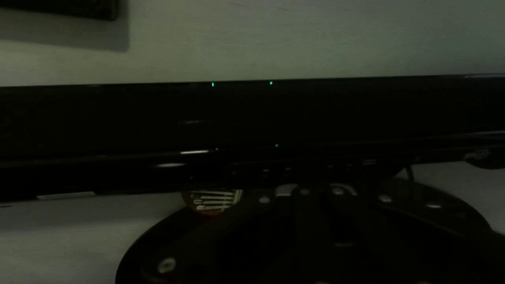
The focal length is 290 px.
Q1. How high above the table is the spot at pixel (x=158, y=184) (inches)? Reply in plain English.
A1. It's 3.1 in up.

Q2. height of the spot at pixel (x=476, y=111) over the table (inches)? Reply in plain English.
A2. It's 2.5 in up.

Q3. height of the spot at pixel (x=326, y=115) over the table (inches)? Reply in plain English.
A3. Its height is 2.5 in.

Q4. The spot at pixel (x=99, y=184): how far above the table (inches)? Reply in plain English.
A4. Its height is 3.1 in.

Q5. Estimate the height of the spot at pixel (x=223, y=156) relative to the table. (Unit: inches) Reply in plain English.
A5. Its height is 3.3 in.

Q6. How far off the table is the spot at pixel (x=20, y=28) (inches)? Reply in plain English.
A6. It's 0.0 in up.

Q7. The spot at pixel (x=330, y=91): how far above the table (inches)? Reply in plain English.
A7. It's 1.8 in up.

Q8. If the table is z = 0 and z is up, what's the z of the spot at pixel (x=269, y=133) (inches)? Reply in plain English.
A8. Its height is 2.9 in.

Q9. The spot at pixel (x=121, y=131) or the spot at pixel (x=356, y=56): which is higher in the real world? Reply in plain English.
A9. It's the spot at pixel (x=121, y=131).

